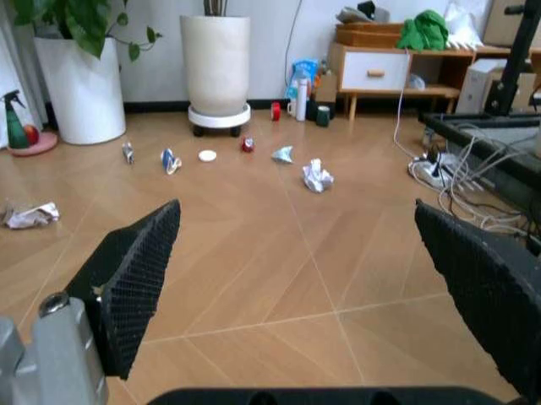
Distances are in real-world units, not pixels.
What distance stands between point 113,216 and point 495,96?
2.00m

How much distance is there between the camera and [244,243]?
3.030 feet

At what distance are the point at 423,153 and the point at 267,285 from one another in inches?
44.35

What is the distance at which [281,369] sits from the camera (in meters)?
0.61

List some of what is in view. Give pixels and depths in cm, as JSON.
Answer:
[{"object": "white wad", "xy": [318, 176], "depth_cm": 118.3}]

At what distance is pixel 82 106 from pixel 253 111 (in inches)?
41.90

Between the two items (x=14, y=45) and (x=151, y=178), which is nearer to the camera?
(x=151, y=178)

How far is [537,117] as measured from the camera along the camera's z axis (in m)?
1.63

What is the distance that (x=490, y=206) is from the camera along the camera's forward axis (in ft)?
3.60

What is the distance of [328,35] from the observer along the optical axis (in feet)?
6.46

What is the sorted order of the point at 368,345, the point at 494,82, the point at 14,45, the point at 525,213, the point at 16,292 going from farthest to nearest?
the point at 494,82, the point at 14,45, the point at 525,213, the point at 16,292, the point at 368,345

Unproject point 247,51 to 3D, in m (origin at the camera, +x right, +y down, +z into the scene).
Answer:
(-0.124, -0.644, 1.529)

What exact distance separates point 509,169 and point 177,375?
4.348 feet

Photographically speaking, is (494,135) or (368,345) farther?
(494,135)

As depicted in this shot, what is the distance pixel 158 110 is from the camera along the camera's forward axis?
1.94 meters

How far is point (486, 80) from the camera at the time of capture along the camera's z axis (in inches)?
66.18

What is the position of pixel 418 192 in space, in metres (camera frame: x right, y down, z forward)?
(0.664, -0.039, 1.212)

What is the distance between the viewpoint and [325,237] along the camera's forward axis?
3.146 ft
